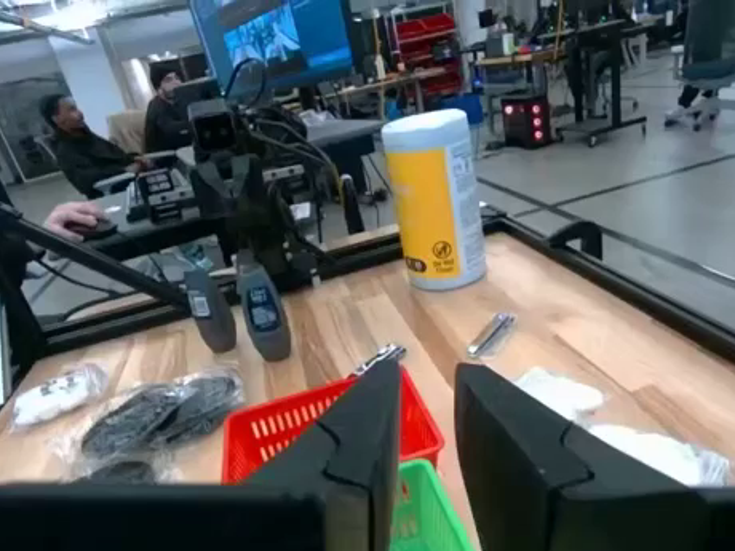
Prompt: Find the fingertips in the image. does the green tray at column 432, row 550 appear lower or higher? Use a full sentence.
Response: The green tray at column 432, row 550 is lower in the image.

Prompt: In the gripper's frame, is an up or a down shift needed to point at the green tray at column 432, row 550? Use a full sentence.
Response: In the gripper's own frame, pointing straight at the green tray at column 432, row 550 requires the gripper to move down.

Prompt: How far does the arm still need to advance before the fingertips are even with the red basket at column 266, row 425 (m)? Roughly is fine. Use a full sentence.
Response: For the fingertips to be even with the red basket at column 266, row 425, the arm must advance 0.26 m.

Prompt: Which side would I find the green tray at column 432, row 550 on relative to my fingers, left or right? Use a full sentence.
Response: The green tray at column 432, row 550 is positioned to the gripper's right.

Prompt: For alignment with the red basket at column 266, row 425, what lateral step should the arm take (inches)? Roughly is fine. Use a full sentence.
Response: Centering the tool tip on the red basket at column 266, row 425 calls for a sideways translation of 4 in to the left.

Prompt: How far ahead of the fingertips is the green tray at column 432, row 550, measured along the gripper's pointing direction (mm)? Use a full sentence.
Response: The approach depth from the fingertips to the green tray at column 432, row 550 is about 155 mm.

